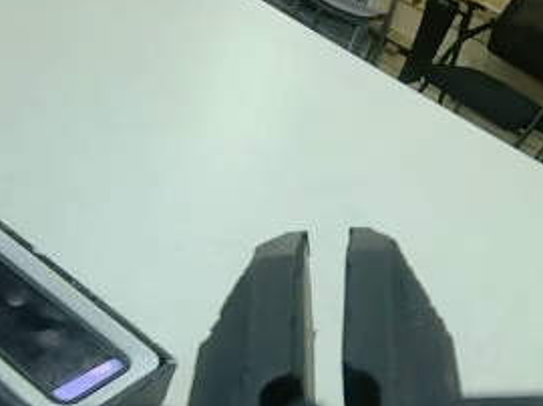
Q1. how far the surface at (169, 13) from the surface at (415, 201)
I need it in m.
A1. 0.307

Q2. Give an estimate of the distance between the surface at (270, 121) and the surface at (39, 155). I need it in m.
A2. 0.184

Q3. Is the surface at (415, 201) more distant from the camera than 0.2 m? Return a boolean.
A3. True

Q4. How do the surface at (270, 121) and the surface at (73, 226) compare, which is closer to the camera?
A4. surface at (73, 226)

Q5. Tell me: the surface at (165, 91) or the surface at (39, 155), which is nearer the camera?
A5. surface at (39, 155)

